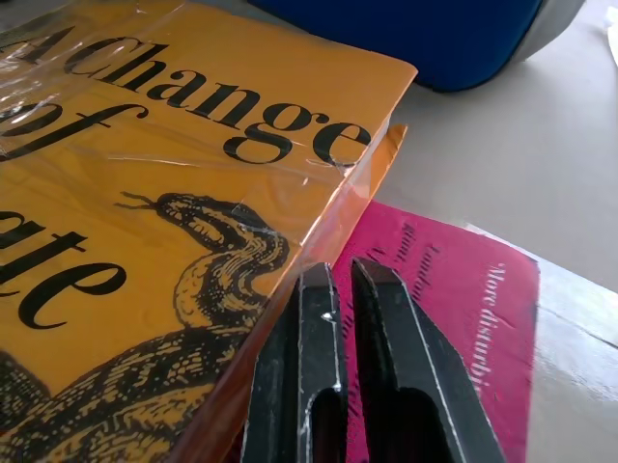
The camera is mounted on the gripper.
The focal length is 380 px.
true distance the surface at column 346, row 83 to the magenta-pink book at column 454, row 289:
8cm
